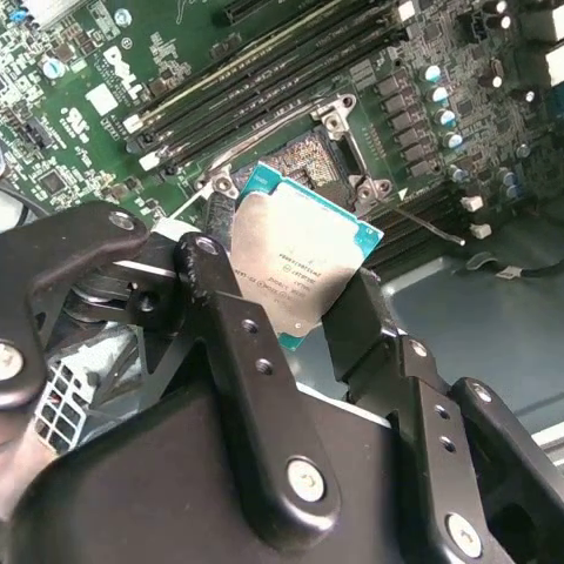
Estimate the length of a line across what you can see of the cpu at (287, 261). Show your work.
True size ≈ 4.0 cm
Endpoints: (230, 226), (339, 293)
Size in pixels = √((339 − 230)² + (293 − 226)²) = 128 px
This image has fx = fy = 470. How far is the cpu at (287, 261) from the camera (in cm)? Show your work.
Depth = focal length × true size / size in pixels = 470 × 4.0 / 128 = 14.7 cm
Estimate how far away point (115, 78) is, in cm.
24.6
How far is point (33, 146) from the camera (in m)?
0.260
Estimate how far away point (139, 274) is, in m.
0.109
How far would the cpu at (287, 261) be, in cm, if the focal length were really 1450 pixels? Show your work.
Depth = focal length × true size / size in pixels = 1450 × 4.0 / 128 = 45.3 cm
